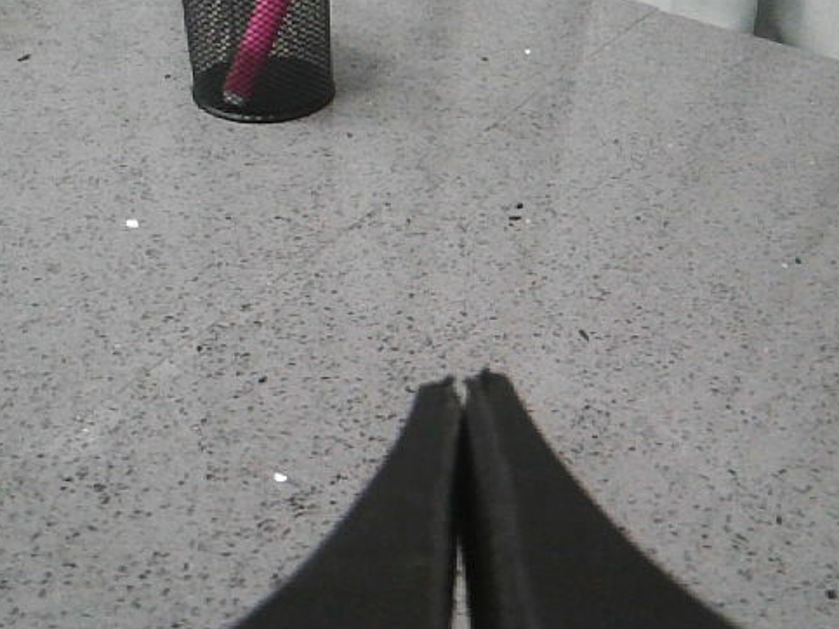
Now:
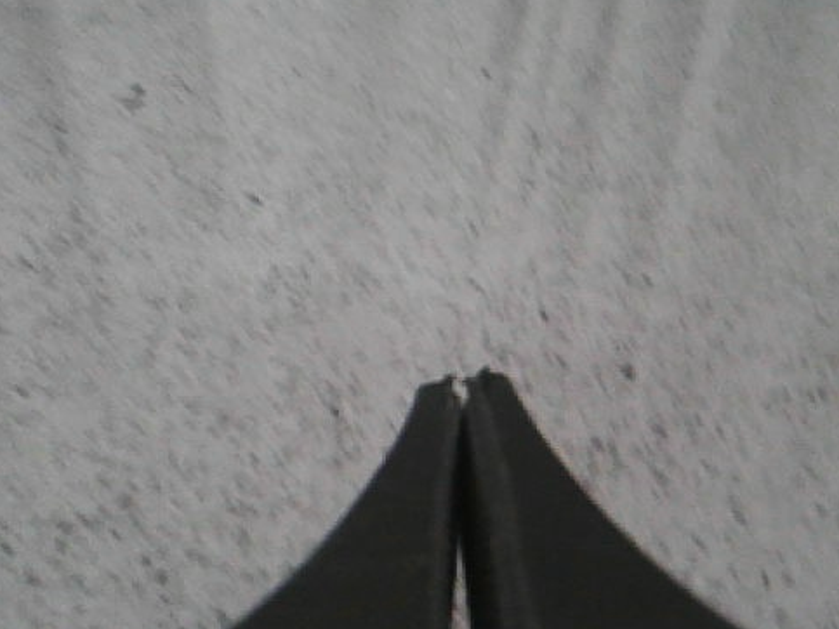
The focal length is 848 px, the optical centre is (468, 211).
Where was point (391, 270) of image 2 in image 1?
[672, 433]
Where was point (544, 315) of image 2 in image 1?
[784, 517]
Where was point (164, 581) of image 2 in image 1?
hidden
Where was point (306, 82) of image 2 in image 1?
[643, 228]
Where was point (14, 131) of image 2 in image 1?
[430, 221]
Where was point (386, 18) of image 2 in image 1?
[725, 173]
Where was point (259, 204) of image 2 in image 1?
[586, 339]
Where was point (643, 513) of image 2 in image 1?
out of view
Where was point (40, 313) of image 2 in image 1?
hidden
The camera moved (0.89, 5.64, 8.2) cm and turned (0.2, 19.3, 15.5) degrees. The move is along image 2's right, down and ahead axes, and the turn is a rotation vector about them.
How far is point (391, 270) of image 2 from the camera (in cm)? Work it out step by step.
Match in image 1: (672, 433)
Lens distortion: small
Without the rotation = (672, 433) rotated by (-0.2, -19.3, -15.5) degrees = (436, 406)
Parallax in y = 406 - 270 = 136 px
Pixels from centre = 406 - 211 = 195 px
Depth = (focal length * move down - pixels from centre * move ahead) / parallax = (848 * 5.64 - 195 * 8.2) / 136 = (4782.72 - 1599) / 136 = 3183.72 / 136 = 23.4 cm
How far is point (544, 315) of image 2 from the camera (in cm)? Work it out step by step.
Match in image 1: (784, 517)
Lens distortion: small
Without the rotation = (784, 517) rotated by (-0.2, -19.3, -15.5) degrees = (552, 445)
Parallax in y = 445 - 315 = 130 px
Pixels from centre = 445 - 211 = 234 px
Depth = (focal length * move down - pixels from centre * move ahead) / parallax = (848 * 5.64 - 234 * 8.2) / 130 = (4782.72 - 1918.8) / 130 = 2863.92 / 130 = 22.0 cm
